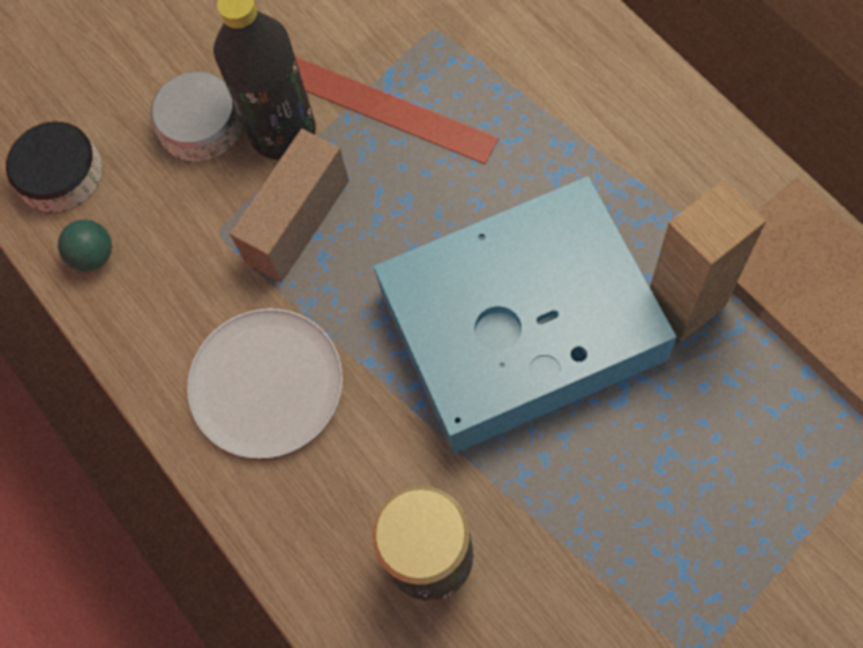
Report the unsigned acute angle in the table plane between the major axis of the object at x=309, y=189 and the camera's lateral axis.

60 deg.

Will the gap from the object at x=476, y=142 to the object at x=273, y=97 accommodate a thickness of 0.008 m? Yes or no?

Yes.

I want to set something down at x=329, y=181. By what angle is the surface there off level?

90 deg.

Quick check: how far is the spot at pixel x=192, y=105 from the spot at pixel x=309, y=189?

0.168 m.

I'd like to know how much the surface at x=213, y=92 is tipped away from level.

0 deg.

